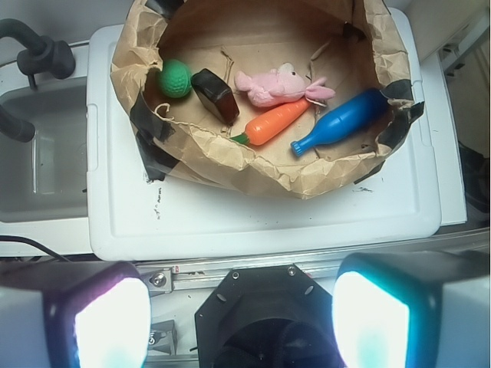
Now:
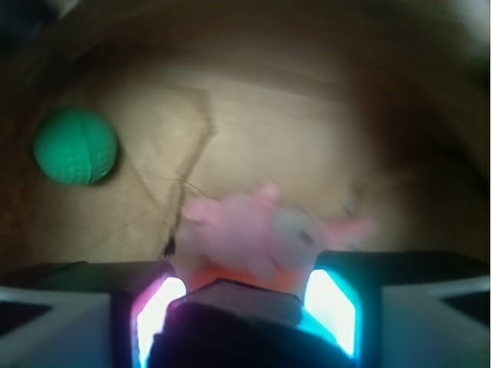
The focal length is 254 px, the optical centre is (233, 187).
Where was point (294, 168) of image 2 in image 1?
[272, 65]
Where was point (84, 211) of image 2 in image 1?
[178, 118]
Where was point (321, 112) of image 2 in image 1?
[274, 37]
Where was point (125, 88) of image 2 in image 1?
[183, 55]
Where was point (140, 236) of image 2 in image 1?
[209, 121]
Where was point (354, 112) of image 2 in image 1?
[288, 31]
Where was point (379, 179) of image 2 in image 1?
[313, 56]
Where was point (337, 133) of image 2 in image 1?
[285, 44]
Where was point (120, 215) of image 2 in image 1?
[196, 114]
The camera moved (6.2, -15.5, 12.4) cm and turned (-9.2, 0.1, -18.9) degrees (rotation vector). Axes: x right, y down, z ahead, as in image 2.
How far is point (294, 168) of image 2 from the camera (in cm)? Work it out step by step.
In image 1: (272, 65)
Lens distortion: small
With the camera's turn undone = (272, 65) rotated by (9.2, -0.1, 18.9) degrees = (323, 33)
Shift in y = 33 − 168 = -135 px
Pixels from centre = 33 − 187 = -154 px
Depth = (focal length × move down − pixels from centre × move ahead) ÷ shift = (254 × (-15.5) − (-154) × 12.4) ÷ (-135) = (-3937 − (-1909.6)) ÷ (-135) = -2027.4 ÷ (-135) = 15.0 cm
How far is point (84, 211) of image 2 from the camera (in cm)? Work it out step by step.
In image 1: (178, 118)
Lens distortion: small
With the camera's turn undone = (178, 118) rotated by (9.2, -0.1, 18.9) degrees = (208, 57)
Shift in y = 57 − 211 = -154 px
Pixels from centre = 57 − 187 = -130 px
Depth = (focal length × move down − pixels from centre × move ahead) ÷ shift = (254 × (-15.5) − (-130) × 12.4) ÷ (-154) = (-3937 − (-1612)) ÷ (-154) = -2325 ÷ (-154) = 15.1 cm
